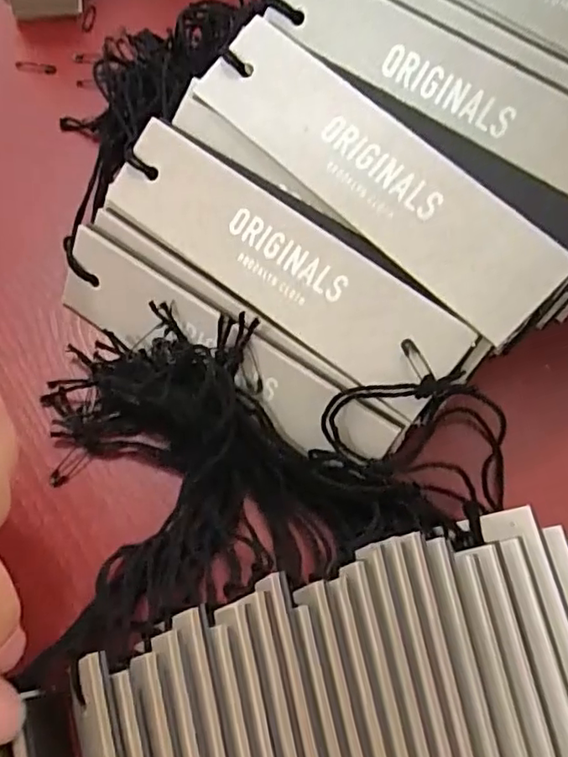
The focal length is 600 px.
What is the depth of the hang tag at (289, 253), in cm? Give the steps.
Edges: (126, 166), (441, 374)
Real size ≈ 11.8 cm
Size in the image = √((441 - 126)² + (374 - 166)²) = 377 px
Depth = focal length × real size / size in the image = 600 × 11.8 / 377 = 18.8 cm
